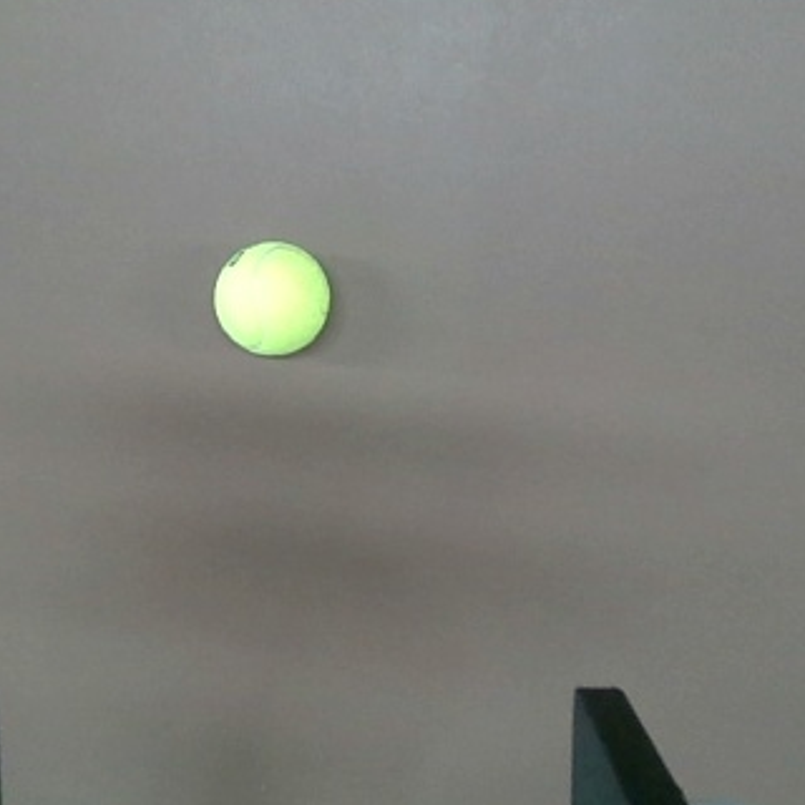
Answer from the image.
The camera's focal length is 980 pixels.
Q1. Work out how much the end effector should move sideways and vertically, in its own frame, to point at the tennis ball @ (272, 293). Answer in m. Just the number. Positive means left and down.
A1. (0.033, -0.052)

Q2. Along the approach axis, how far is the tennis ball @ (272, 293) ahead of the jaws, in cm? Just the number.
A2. 38.4

